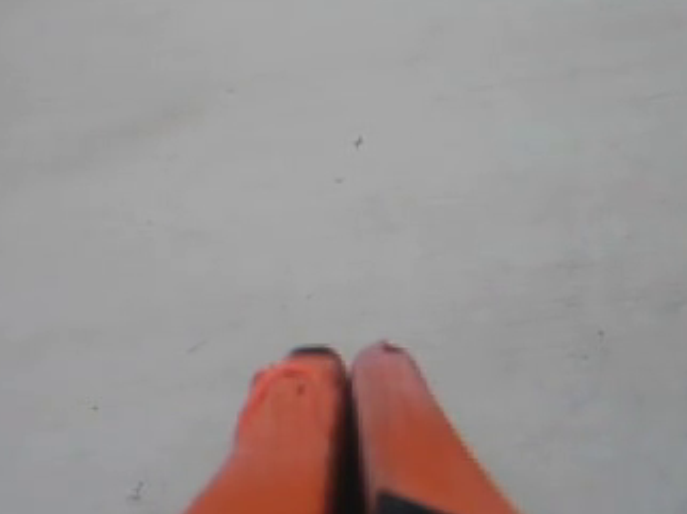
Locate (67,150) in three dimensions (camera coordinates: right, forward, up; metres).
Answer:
(-0.137, 0.519, 0.053)

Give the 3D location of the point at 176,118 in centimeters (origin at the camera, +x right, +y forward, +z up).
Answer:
(-8.6, 53.1, 7.1)

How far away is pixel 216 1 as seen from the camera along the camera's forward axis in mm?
583

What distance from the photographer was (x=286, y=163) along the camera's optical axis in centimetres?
51.2

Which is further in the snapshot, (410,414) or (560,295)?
(560,295)

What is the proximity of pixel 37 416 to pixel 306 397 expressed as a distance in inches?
14.12

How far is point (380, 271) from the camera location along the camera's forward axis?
474 millimetres

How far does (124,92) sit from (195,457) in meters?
0.209

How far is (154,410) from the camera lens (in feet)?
1.432

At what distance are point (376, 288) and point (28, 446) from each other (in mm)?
157

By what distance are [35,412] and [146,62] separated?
0.205m

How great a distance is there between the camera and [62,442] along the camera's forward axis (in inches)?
16.91

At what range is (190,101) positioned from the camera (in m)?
0.538

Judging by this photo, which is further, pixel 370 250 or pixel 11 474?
pixel 370 250

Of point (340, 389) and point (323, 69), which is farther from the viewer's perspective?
point (323, 69)

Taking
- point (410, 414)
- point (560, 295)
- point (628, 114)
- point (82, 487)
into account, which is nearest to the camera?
point (410, 414)

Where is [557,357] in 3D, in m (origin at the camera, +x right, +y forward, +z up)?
(0.090, 0.447, -0.041)

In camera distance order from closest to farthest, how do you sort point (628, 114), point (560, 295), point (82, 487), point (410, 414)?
point (410, 414), point (82, 487), point (560, 295), point (628, 114)

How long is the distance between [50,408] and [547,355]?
206 millimetres

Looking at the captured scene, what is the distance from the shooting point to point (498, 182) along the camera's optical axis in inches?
19.76

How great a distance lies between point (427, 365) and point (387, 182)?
10.0 cm

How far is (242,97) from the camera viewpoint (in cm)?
53.8

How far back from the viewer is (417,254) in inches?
18.84
